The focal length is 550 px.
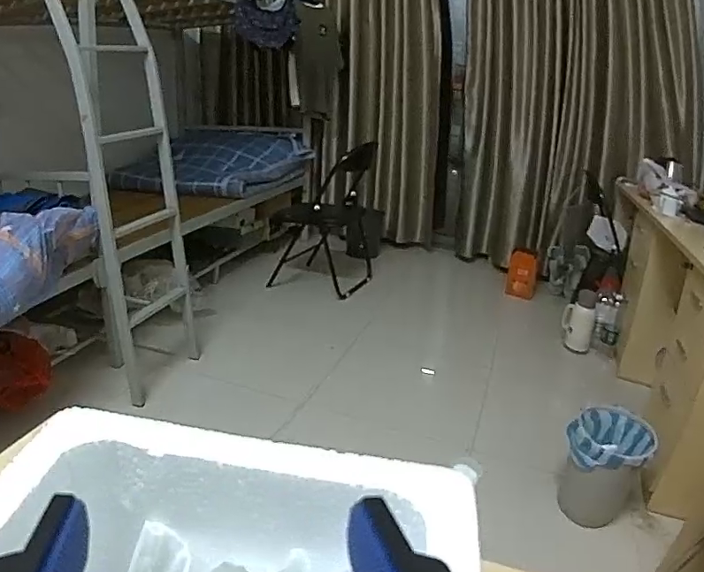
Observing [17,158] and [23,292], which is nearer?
[23,292]

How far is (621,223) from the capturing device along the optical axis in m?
2.623

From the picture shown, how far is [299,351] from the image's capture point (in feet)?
6.969

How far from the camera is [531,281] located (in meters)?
2.903

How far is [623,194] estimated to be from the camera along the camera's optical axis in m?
2.654

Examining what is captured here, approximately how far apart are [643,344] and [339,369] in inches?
52.30

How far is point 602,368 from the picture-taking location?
223.8cm

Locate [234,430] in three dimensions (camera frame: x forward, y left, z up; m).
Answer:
(1.607, 0.356, -0.444)

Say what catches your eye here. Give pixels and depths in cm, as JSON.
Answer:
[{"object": "bin", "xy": [606, 462], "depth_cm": 125.5}, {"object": "white foam box", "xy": [438, 498], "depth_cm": 19.2}]

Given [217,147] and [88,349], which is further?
[217,147]

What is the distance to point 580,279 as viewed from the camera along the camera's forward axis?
8.908 ft

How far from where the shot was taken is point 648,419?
1610 millimetres

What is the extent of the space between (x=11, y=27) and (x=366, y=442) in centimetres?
244.4

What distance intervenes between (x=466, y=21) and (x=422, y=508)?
3.470 metres

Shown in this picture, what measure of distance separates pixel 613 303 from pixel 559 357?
39.4cm

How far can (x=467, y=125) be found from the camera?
124.79 inches

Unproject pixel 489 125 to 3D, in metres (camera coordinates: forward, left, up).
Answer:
(3.122, -0.860, 0.965)

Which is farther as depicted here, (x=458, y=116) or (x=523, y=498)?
(x=458, y=116)
